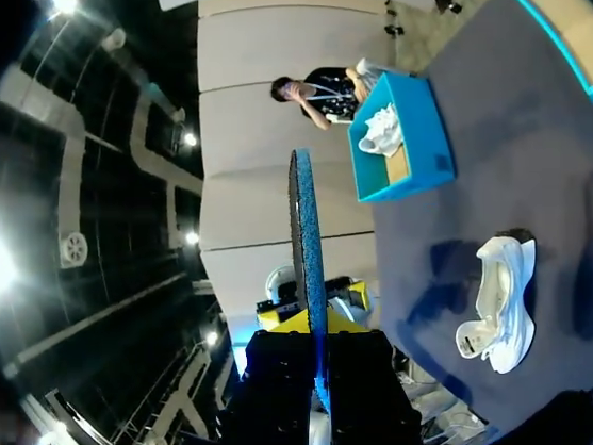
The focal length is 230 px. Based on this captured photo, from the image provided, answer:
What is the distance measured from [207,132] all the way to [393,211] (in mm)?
1770

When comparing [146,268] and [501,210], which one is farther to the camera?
[146,268]

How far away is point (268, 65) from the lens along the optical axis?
164.6cm

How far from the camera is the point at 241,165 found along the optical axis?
77.64 inches

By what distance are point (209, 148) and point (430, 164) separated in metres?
1.913

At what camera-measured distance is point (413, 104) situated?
1.473ft

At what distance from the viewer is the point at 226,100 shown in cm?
176.2

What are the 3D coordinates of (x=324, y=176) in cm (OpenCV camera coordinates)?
(24.3, -41.4, 196.2)

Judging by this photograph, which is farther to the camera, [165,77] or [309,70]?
[165,77]

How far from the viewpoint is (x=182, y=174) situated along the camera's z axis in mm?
5064

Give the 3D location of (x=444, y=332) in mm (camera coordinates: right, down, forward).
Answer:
(433, 332, 502)

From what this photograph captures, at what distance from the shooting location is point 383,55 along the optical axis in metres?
1.642

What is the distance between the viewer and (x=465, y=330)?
268 mm

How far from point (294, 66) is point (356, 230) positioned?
1.575 m

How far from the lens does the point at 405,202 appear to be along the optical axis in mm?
715

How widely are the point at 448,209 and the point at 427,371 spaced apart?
584mm

